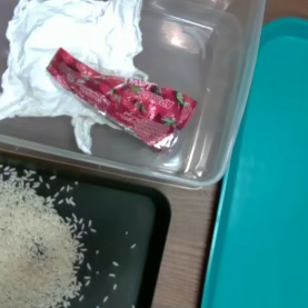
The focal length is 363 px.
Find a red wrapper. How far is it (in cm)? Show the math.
Position in the image: (123, 96)
Edge pixels: (51, 62), (183, 128)
Span in the image = sqrt((183 - 51)**2 + (128 - 62)**2) = 148 px
Actual span ~ 13.3 cm
Distance from the camera = focal length * actual span / span in the image = 363 * 13.3 / 148 = 32.6 cm
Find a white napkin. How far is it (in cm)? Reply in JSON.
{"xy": [63, 45], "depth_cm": 33.2}
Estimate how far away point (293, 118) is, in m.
0.39
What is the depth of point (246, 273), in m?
0.39
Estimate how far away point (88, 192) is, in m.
0.37
